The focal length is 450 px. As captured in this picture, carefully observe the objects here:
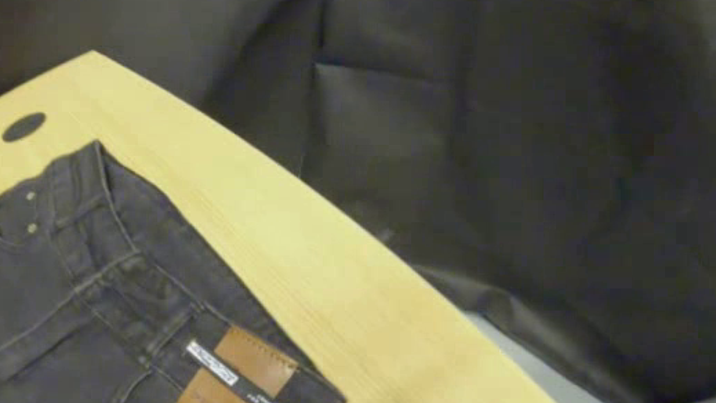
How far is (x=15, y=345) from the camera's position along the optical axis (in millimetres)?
189

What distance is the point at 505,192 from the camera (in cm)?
89.6

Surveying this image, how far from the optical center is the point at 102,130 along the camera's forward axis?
0.374 metres

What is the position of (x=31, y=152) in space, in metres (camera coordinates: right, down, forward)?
(-0.304, -0.075, 0.345)

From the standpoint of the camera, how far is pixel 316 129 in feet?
3.154

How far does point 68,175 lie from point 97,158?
3.1cm

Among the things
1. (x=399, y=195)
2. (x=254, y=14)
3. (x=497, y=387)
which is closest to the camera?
(x=497, y=387)

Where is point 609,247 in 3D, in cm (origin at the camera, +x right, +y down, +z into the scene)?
(53.5, 6.6, 82.5)

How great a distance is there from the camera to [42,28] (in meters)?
0.472

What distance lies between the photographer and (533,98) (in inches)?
28.63

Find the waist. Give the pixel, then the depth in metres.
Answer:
(235, 356), 0.206 metres

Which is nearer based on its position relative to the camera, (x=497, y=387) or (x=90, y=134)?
(x=497, y=387)

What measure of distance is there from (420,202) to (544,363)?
70.0cm

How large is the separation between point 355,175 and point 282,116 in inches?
8.66

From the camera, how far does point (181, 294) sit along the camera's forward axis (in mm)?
232

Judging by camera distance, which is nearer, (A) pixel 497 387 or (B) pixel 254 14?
(A) pixel 497 387

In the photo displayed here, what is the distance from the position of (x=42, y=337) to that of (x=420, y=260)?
101.9 cm

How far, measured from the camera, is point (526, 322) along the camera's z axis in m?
1.121
